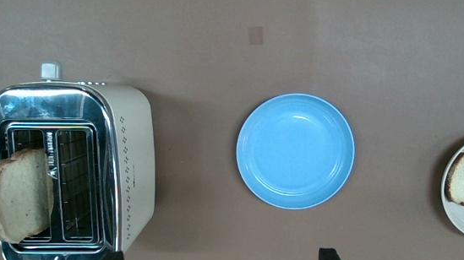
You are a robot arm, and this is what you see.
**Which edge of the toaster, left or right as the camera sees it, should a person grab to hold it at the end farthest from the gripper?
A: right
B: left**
B

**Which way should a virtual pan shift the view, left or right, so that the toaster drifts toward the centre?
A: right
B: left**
B

